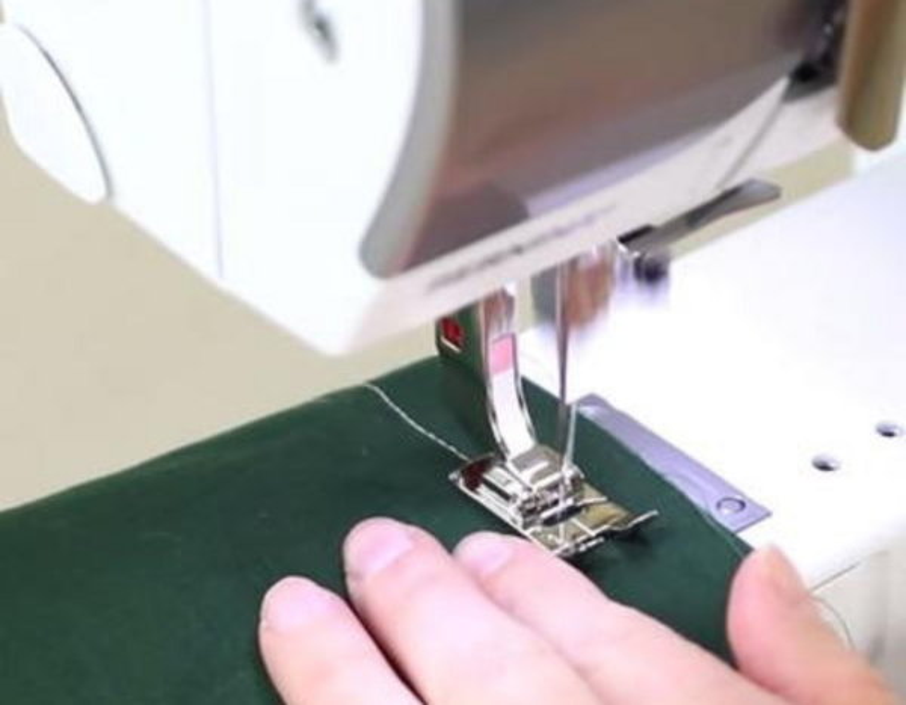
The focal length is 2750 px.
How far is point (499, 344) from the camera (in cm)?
42.5
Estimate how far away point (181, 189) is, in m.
0.353
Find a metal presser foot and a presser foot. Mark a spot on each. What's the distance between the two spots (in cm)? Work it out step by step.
Metal presser foot: at (518, 452), depth ≈ 44.1 cm
Presser foot: at (547, 501), depth ≈ 43.6 cm
Gap in the image plane ≈ 0.9 cm
Depth gap = 44.1 − 43.6 = 0.5 cm
Total distance = √(gap in the image plane² + depth gap²) = √(0.9² + 0.5²) = 1.0 cm
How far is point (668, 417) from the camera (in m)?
0.465
